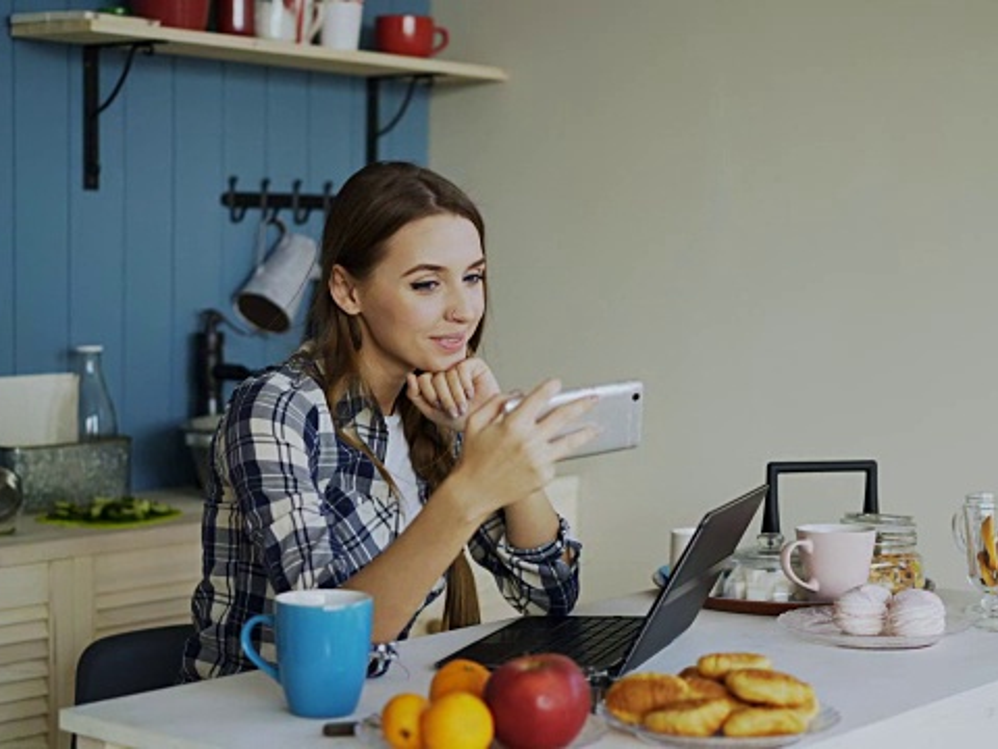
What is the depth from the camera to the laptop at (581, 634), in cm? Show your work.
Opposite edges: (436, 665), (764, 484)
Real size across the view ~ 41.4 cm
Size in pixels = sqrt((764 - 436)**2 + (665 - 484)**2) = 375 px
Focal length ~ 1870 px
Distance from the camera = focal length * real size / size in pixels = 1870 * 41.4 / 375 = 206.4 cm
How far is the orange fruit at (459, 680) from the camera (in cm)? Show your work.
Opposite edges: (430, 681), (490, 677)
Real size across the view ~ 5.3 cm
Size in pixels = sqrt((490 - 430)**2 + (681 - 677)**2) = 60 px
Distance from the camera = focal length * real size / size in pixels = 1870 * 5.3 / 60 = 165.2 cm
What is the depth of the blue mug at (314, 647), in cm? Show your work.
Opposite edges: (241, 648), (371, 648)
Real size across the view ~ 12.0 cm
Size in pixels = 371 - 241 = 130 px
Distance from the camera = focal length * real size / size in pixels = 1870 * 12.0 / 130 = 172.6 cm
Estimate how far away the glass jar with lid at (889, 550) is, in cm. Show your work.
Opposite edges: (843, 516), (927, 585)
Real size across the view ~ 13.5 cm
Size in pixels = sqrt((927 - 843)**2 + (585 - 516)**2) = 109 px
Distance from the camera = focal length * real size / size in pixels = 1870 * 13.5 / 109 = 231.6 cm
